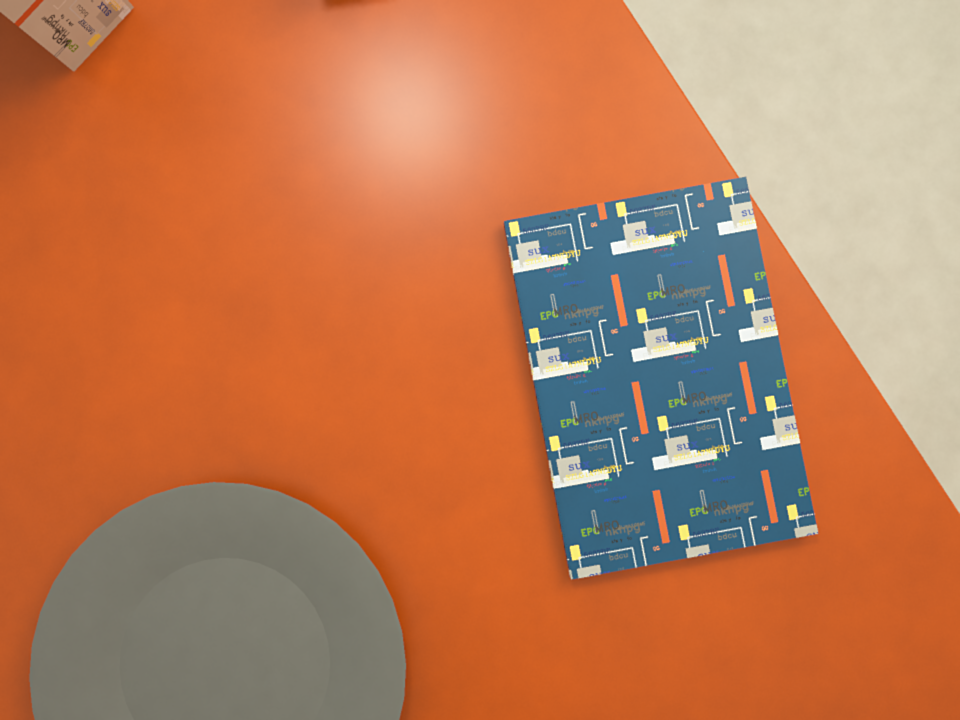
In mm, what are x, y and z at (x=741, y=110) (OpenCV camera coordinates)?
(406, -387, 1362)

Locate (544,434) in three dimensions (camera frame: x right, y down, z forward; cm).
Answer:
(4.2, 4.9, 57.7)

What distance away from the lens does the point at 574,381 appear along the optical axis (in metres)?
0.58

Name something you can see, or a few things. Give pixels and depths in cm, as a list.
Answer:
- book (659, 378): 57.7 cm

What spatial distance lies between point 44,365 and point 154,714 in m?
0.24

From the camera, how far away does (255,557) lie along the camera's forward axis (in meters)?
0.58

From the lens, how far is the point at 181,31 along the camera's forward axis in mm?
601

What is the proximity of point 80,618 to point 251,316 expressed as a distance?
0.22 m

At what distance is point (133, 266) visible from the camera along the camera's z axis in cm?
59.3

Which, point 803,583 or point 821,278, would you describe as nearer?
point 803,583

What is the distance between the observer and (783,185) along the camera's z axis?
53.39 inches

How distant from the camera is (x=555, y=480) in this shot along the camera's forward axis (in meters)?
0.57

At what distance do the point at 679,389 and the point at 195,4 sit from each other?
420 mm

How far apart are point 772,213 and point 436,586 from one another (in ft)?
3.23

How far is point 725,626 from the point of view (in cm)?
58.0

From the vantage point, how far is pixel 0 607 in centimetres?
58.2

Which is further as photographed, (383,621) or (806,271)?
(806,271)
